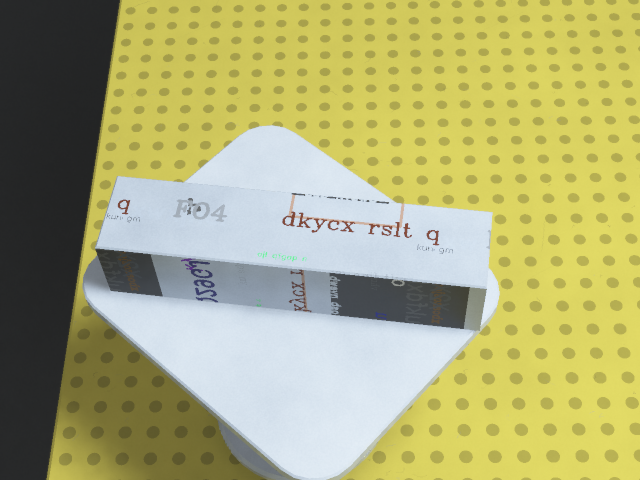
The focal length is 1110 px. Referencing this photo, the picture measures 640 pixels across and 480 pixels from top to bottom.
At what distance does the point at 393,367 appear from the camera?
50.5 cm

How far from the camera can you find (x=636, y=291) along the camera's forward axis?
0.68 m

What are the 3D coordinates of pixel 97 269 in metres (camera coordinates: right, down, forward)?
(-0.108, 0.014, 0.540)

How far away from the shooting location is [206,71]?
792 millimetres

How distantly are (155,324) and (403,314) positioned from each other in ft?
0.38

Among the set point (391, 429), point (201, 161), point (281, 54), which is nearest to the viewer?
point (391, 429)

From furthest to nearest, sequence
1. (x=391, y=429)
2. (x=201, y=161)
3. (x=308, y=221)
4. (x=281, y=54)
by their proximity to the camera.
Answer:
(x=281, y=54) > (x=201, y=161) > (x=391, y=429) > (x=308, y=221)

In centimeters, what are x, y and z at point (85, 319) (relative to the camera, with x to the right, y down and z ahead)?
(-14.4, 4.9, 68.1)

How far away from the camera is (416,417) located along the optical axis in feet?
2.09

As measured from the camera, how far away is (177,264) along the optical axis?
50.2 cm

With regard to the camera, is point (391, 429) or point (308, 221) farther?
point (391, 429)

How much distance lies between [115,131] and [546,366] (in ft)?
1.09

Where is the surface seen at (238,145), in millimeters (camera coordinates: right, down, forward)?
(-43, -49, 580)

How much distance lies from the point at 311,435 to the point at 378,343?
55 mm

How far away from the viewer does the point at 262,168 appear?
57.1cm

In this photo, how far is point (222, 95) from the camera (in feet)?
2.56

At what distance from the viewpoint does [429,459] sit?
623 millimetres

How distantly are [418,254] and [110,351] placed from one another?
0.25 metres

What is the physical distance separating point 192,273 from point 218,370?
0.05 metres

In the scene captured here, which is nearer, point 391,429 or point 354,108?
point 391,429

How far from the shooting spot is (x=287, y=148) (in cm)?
57.8

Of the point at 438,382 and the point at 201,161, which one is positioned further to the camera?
the point at 201,161

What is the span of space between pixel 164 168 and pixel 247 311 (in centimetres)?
24.6
